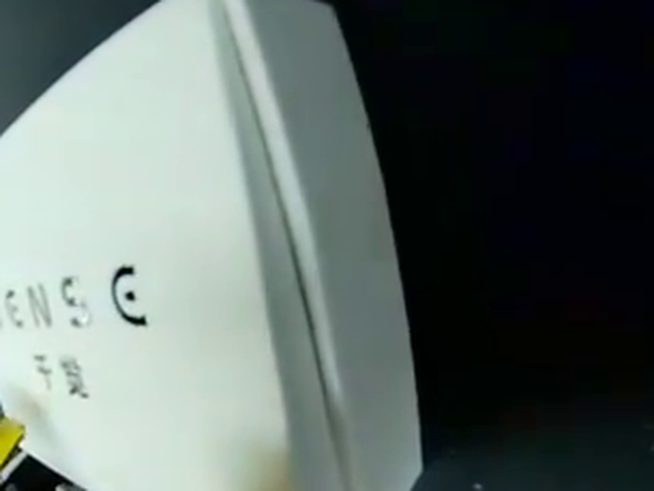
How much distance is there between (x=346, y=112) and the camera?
3.95 inches

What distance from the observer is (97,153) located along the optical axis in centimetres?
9.1

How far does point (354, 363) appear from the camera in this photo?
0.305 ft

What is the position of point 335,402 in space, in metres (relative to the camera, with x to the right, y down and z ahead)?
(0.002, 0.032, 0.088)

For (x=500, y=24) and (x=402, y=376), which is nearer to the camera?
(x=500, y=24)

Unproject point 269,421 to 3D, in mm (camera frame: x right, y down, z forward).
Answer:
(-11, 34, 83)

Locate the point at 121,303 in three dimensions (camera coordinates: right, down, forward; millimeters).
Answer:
(-48, 12, 98)

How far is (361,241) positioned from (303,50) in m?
0.043

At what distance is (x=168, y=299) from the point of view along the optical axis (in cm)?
8.9

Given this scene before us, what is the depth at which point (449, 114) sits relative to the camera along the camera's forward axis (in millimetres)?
100

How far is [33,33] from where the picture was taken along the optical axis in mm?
155

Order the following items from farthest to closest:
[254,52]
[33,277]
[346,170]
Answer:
[33,277] → [346,170] → [254,52]

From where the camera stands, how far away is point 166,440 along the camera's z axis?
0.331 feet

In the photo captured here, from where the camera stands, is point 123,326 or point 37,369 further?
point 37,369

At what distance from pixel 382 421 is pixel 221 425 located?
0.131 ft

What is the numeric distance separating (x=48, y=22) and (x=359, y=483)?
0.204 metres

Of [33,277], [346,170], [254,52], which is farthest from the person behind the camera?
[33,277]

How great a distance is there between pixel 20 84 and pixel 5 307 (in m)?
0.114

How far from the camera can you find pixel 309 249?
8.2 cm

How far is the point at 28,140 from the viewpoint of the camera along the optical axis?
4.19 inches

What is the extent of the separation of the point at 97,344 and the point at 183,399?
3.3cm

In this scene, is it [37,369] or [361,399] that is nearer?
[361,399]

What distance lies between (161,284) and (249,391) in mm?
29
